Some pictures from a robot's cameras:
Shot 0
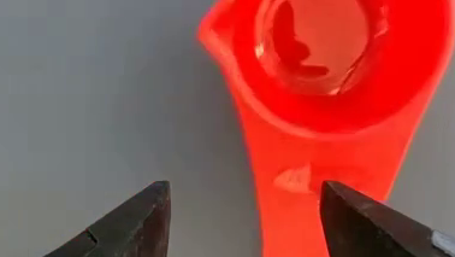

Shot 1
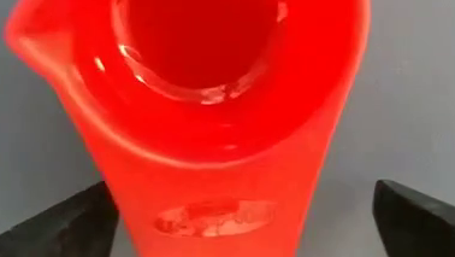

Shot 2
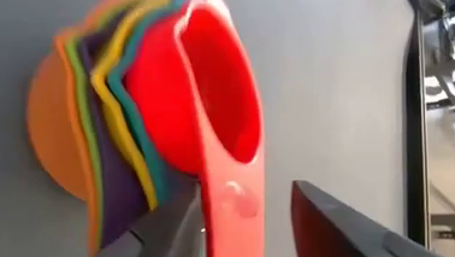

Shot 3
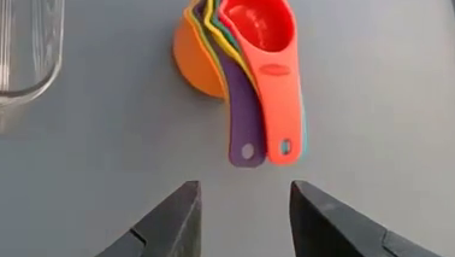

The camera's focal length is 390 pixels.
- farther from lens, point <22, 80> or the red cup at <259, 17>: red cup at <259, 17>
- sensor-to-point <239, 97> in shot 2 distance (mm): 160
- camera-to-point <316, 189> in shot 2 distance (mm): 99
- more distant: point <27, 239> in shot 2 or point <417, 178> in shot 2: point <417, 178> in shot 2
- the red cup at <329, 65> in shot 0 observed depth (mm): 123
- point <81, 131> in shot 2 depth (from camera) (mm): 117
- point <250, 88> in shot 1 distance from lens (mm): 92
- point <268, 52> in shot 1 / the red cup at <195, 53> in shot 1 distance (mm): 17
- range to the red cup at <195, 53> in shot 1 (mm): 92
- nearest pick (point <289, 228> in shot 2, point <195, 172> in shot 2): point <195, 172> in shot 2
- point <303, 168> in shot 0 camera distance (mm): 113
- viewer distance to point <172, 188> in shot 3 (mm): 267
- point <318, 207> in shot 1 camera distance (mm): 116
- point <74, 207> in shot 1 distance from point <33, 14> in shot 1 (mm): 41
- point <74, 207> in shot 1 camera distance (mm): 86
